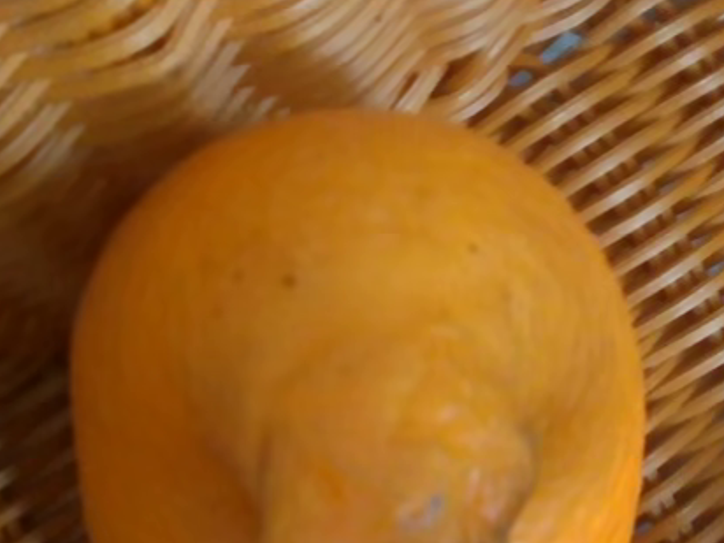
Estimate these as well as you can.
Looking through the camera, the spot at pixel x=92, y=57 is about 12 centimeters away.
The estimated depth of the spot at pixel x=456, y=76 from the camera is 17 centimeters.
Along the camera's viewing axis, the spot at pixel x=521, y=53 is 18 centimeters out.
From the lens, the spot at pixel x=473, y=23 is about 17 centimeters away.
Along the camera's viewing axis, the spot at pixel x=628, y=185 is 18 centimeters out.
